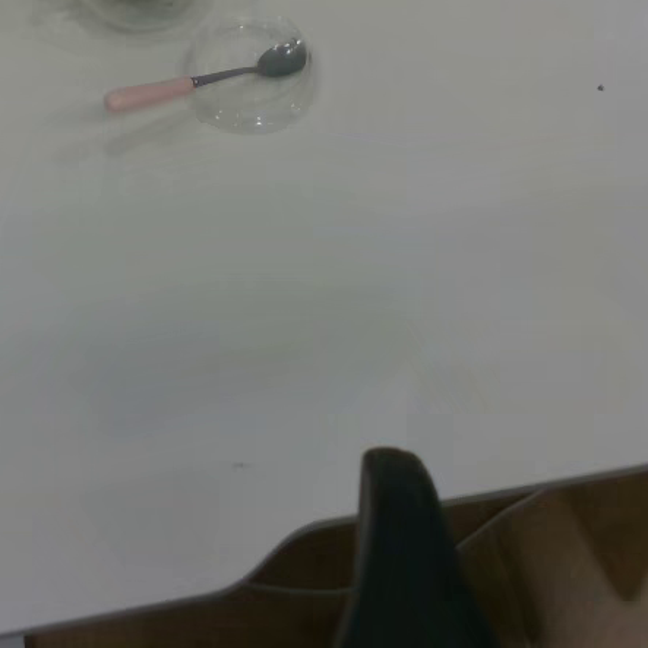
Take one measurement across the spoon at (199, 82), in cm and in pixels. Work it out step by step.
Actual size ~ 13.2 cm
Opposite edges: (108, 109), (306, 52)
Apparent size = sqrt((306 - 108)**2 + (109 - 52)**2) = 206 px
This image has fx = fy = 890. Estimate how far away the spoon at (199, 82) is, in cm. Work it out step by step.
Distance = focal length * actual size / apparent size = 890 * 13.2 / 206 = 57.0 cm
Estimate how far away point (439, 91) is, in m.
0.568
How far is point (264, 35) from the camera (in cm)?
58.8
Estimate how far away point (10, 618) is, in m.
0.438
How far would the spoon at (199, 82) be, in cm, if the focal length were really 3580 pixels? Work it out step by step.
Distance = focal length * actual size / apparent size = 3580 * 13.2 / 206 = 229.4 cm
